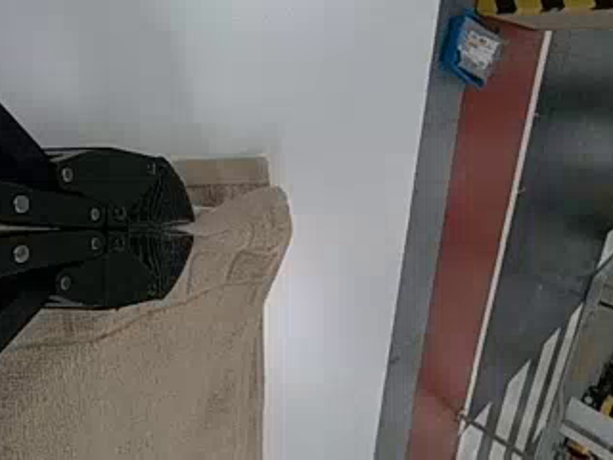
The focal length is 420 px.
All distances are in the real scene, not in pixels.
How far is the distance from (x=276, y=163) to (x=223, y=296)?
0.328 feet

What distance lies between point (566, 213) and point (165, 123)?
4360 millimetres

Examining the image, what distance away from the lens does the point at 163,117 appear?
24.1 cm

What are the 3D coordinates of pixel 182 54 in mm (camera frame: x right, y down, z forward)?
(-69, -99, 236)

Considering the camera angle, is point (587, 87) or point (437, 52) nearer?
point (437, 52)

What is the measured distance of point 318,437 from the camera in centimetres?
44.4

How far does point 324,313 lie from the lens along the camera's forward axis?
0.39 meters

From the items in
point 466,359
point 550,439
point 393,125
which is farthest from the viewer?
point 550,439

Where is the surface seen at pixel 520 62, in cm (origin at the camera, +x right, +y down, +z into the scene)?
(119.4, -93.9, 223.2)

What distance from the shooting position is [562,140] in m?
3.10

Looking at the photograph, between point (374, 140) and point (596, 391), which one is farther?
point (596, 391)

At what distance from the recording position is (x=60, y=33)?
0.20 m

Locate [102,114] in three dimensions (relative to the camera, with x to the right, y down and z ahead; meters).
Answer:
(-0.106, -0.061, 0.222)

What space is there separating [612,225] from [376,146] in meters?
6.71

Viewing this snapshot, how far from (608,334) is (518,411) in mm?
4646

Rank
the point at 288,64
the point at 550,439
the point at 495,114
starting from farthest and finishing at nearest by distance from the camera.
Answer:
1. the point at 550,439
2. the point at 495,114
3. the point at 288,64

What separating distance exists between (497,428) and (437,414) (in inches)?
75.88

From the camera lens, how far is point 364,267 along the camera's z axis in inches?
15.90

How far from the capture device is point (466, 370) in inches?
122.66

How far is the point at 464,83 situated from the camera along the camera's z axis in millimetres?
1909

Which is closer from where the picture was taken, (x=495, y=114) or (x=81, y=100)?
(x=81, y=100)

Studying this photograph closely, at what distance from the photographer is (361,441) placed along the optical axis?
503 millimetres

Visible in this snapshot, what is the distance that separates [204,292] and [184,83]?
13.1 cm
